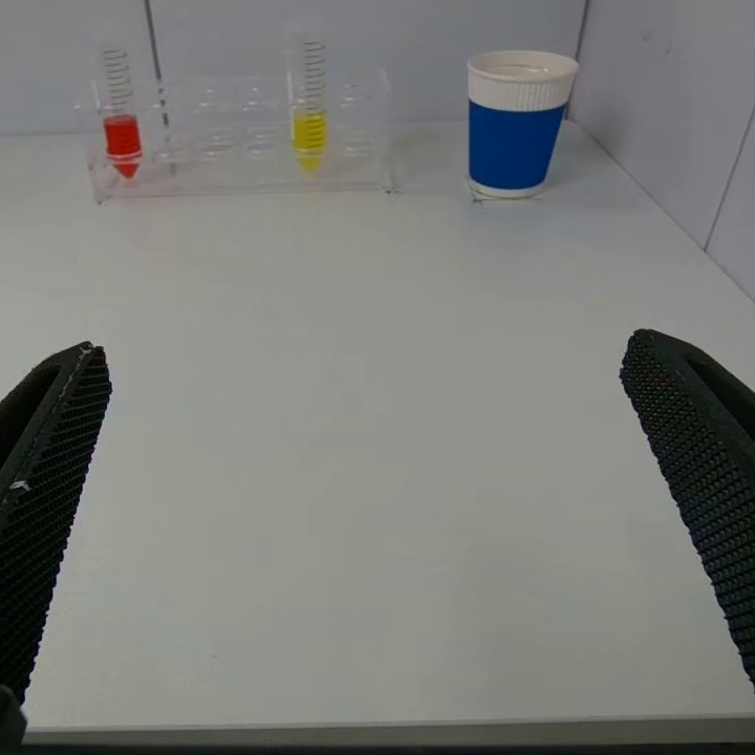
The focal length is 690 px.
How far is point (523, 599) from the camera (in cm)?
24.7
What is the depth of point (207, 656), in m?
0.233
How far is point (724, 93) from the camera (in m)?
0.422
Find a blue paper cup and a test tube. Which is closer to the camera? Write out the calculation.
Blue paper cup: pixel (520, 80), depth ≈ 46.1 cm
Test tube: pixel (114, 98), depth ≈ 50.8 cm
Compare the depths: 46.1 < 50.8
Closer: blue paper cup
